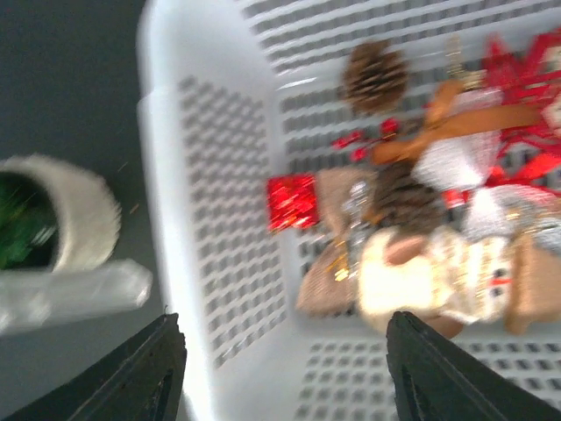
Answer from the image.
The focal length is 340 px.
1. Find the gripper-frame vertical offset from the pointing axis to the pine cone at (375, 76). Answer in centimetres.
In gripper coordinates, the vertical correction needed to align with the pine cone at (375, 76) is 5.4 cm up.
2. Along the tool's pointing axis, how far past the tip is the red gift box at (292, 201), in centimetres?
13.6 cm in the pointing direction.
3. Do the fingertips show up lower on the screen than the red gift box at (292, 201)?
Yes.
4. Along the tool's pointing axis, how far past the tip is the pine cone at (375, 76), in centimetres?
15.7 cm in the pointing direction.
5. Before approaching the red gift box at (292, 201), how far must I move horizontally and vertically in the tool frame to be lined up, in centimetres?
It's 0.5 cm right and 2.1 cm down in the gripper's frame.
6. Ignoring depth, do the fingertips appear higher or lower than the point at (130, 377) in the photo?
The fingertips are higher in the photo.
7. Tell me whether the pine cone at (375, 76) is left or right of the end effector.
Looks like right.
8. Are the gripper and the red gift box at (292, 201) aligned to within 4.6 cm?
yes
